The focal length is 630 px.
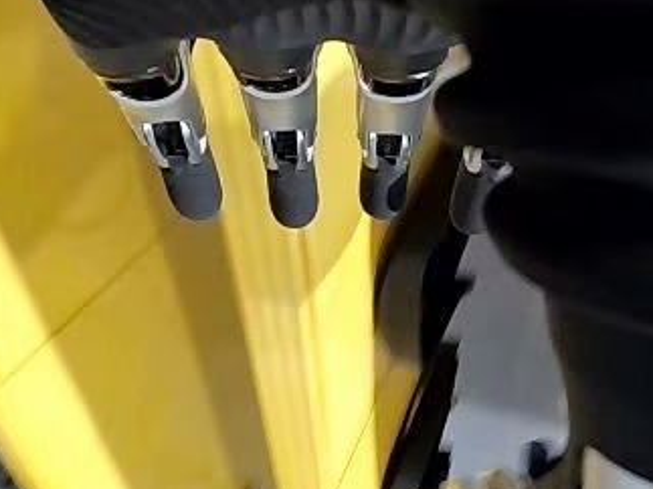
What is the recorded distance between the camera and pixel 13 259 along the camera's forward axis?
0.622 metres

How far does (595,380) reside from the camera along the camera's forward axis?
0.220ft

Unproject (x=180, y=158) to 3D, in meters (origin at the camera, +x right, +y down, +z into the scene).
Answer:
(-0.035, -0.020, 0.155)

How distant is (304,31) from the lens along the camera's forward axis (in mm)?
96

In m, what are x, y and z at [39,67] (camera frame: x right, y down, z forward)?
(-0.276, -0.166, 0.644)

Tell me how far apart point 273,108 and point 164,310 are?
0.736 m

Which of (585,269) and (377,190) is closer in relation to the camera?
(585,269)

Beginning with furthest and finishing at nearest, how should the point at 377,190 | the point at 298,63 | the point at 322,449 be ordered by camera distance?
1. the point at 322,449
2. the point at 377,190
3. the point at 298,63

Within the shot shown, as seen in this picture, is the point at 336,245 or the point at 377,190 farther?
the point at 336,245

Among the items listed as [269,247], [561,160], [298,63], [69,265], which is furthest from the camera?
[69,265]

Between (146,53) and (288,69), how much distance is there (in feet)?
0.119

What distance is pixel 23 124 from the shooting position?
62.9 centimetres

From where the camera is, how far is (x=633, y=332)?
2.40 inches

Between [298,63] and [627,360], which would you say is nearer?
[627,360]

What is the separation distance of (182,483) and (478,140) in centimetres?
95.7

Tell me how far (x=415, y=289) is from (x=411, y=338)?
4.7 cm

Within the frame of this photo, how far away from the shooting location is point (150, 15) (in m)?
0.092

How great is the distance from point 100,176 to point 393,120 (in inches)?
24.85

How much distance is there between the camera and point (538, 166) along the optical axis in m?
0.064

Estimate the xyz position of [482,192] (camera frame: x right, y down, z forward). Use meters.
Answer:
(0.040, -0.013, 0.166)

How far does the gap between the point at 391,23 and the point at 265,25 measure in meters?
0.018

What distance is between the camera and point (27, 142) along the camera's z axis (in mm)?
632

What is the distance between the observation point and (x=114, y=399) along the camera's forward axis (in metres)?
0.769
